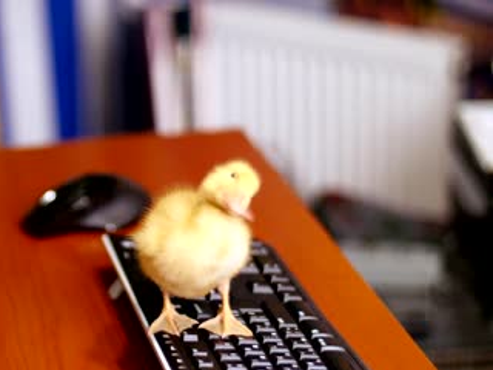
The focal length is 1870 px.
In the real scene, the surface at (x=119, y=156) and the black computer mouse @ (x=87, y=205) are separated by 0.21 m, point to point.
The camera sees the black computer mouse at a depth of 1.59 m.
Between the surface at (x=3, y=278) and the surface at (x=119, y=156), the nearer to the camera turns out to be the surface at (x=3, y=278).
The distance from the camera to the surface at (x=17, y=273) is 1.52 m.
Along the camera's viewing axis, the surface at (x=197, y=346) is 1.32 m out.
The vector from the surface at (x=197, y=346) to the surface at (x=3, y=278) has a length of 0.24 m.
